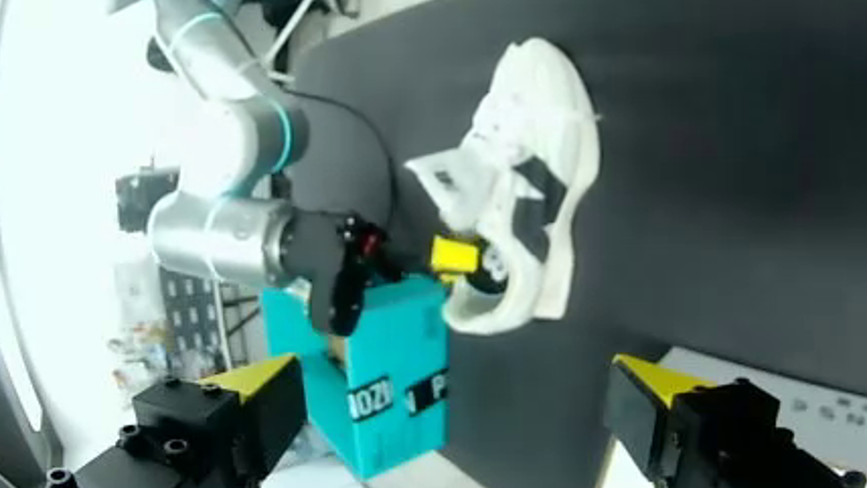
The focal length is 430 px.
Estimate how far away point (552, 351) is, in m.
0.450
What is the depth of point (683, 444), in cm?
6.7
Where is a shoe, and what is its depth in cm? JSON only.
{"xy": [513, 181], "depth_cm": 38.1}
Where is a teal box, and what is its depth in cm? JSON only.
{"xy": [379, 403], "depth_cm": 51.5}
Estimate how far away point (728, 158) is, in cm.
29.7
